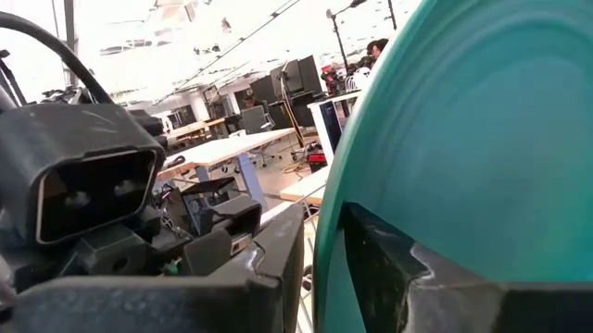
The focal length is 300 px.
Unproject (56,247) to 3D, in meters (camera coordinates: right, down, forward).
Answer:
(-0.096, 0.034, 0.121)

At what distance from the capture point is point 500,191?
13.6 cm

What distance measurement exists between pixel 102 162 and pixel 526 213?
0.190 m

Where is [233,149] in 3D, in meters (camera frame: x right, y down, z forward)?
(-0.454, -0.108, 2.244)

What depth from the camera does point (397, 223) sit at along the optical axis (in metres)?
0.119

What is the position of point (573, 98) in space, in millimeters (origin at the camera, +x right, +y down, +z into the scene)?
(126, -30, 135)

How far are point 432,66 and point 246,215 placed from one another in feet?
0.449

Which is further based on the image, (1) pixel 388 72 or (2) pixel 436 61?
(2) pixel 436 61

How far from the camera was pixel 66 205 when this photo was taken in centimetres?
11.4

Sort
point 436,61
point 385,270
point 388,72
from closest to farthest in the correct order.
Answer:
1. point 385,270
2. point 388,72
3. point 436,61

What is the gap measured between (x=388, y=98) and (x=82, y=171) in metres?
0.112

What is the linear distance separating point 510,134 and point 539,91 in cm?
2.3

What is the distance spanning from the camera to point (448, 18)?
10.0cm

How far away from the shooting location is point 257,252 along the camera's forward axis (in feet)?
0.221

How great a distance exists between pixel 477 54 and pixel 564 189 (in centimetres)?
8.7

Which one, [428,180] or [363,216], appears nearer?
[363,216]

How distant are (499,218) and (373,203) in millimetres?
73

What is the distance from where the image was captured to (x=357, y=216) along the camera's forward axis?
0.284 feet

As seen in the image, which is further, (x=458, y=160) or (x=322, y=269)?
(x=458, y=160)

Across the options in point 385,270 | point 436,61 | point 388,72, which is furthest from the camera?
point 436,61

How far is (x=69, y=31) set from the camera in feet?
9.723

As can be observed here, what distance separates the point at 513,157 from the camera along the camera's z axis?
13.4cm

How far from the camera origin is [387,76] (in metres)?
0.085
